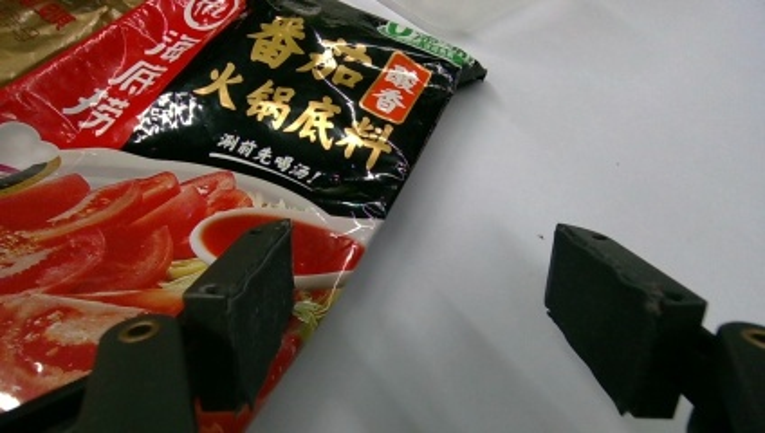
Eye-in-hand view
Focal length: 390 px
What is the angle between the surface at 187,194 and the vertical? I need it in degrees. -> around 83°
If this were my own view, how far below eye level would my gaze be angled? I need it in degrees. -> around 56°
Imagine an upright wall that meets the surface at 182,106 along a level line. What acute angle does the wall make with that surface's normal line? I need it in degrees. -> around 14°
